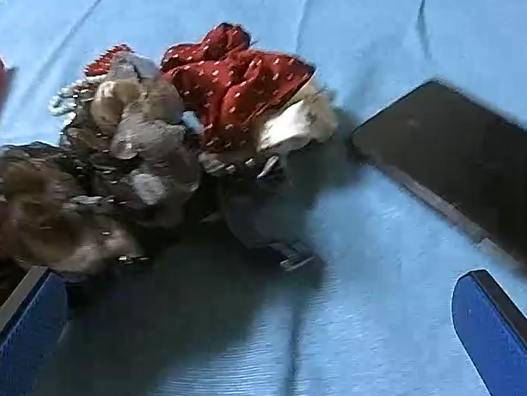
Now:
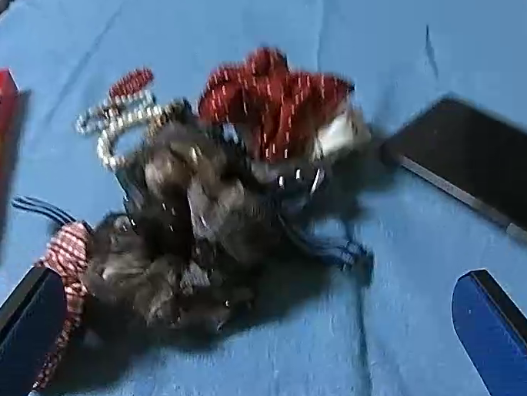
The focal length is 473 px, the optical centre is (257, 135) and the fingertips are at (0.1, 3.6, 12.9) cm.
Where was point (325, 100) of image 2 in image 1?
[277, 83]
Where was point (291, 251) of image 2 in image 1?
[228, 253]
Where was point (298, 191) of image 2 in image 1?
[245, 185]
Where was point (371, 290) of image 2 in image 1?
[312, 306]
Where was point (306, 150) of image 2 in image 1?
[253, 140]
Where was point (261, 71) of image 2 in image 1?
[215, 49]
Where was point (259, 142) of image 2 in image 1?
[204, 130]
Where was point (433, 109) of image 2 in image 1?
[414, 95]
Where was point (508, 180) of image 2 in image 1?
[492, 185]
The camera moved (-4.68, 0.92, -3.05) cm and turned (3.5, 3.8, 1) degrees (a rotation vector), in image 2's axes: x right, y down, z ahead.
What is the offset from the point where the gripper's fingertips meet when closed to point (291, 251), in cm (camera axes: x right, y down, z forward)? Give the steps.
Same point in image 1: (228, 253)
Lens distortion: small
Without the rotation = (228, 253) rotated by (-3.5, -3.8, -1) degrees = (198, 286)
Parallax in x = 198 - 291 = -93 px
Pixels from centre = 198 - 257 = -59 px
Depth = (focal length × move right - pixels from centre × move ahead) / parallax = (473 × (-4.68) - (-59) × (-3.05)) / (-93) = (-2213.64 - 179.95) / (-93) = -2393.59 / (-93) = 25.7 cm
Right of the camera = (x - centre x) × depth / focal length = (291 - 257) × 25.7 / 473 = 1.8 cm
Down from the camera = (y - centre y) × depth / focal length = (251 - 135) × 25.7 / 473 = 6.3 cm
From the fingertips = (right, down, depth) - fingertips = (1.8, 6.3, 25.7) - (0.1, 3.6, 12.9) = (1.7, 2.7, 12.8) cm
Is that point where the fingertips would close? no
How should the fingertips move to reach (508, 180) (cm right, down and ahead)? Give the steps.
Same point in image 1: (492, 185)
Lens distortion: too large to triangulate
Depth by eye ≈ 25.3 cm
Right of the camera ≈ 15.0 cm
Down from the camera ≈ 2.7 cm
From the fingertips = (right, down, depth) - fingertips = (15.0, 2.7, 25.3) - (0.1, 3.6, 12.9) = (14.9, -0.9, 12.4) cm
Is that point where the fingertips would close? no
